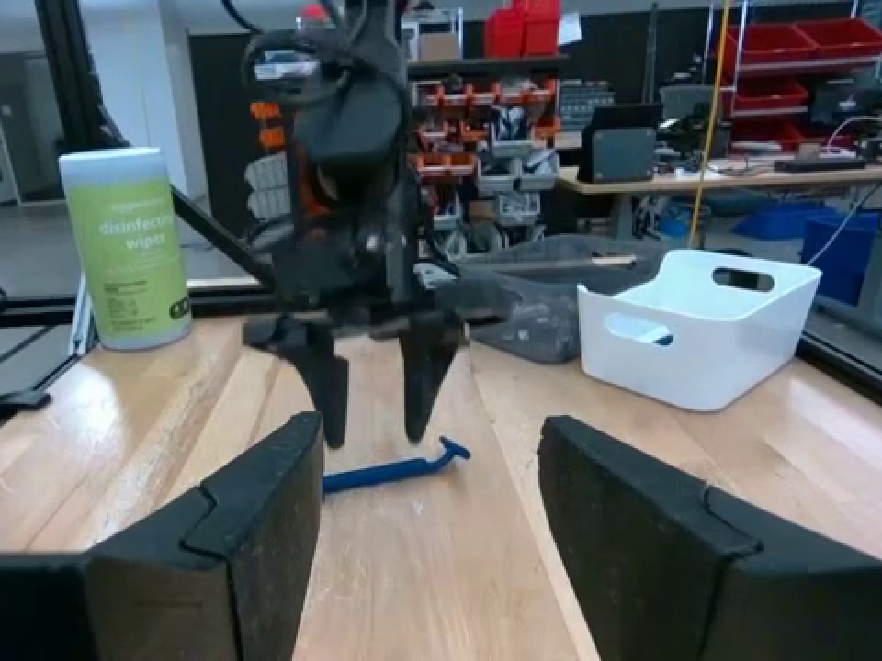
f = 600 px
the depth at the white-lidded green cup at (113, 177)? 58.7 cm.
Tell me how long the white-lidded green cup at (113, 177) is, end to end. 20.6 cm.
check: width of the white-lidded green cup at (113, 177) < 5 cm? No.
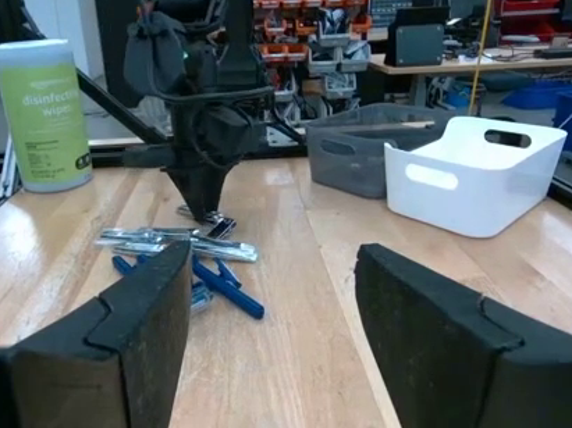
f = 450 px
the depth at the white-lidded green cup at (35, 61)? 59.1 cm.
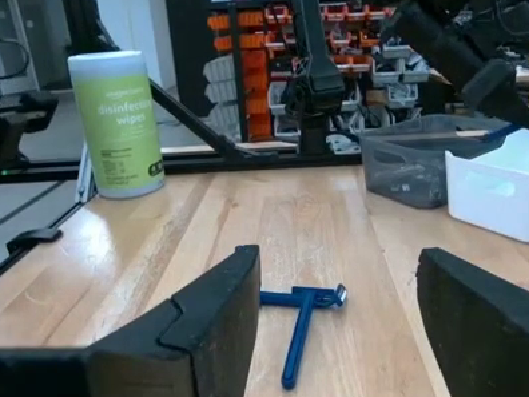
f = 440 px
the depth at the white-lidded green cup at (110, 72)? 58.8 cm.
